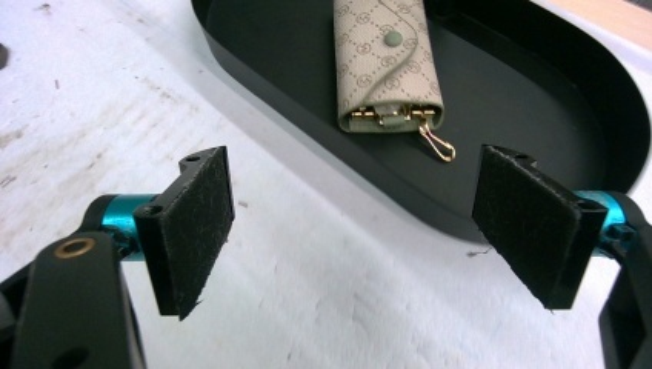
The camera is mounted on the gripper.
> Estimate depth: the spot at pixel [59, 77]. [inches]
The spot at pixel [59, 77] sits about 9in away.
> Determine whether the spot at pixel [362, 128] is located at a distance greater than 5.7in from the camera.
Yes
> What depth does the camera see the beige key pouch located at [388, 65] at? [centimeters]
It's 19cm away.
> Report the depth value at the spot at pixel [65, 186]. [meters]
Its depth is about 0.19m.
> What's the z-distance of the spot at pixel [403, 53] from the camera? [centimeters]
Looks like 19cm.
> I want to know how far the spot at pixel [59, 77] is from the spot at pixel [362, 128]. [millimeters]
Close to 206mm.
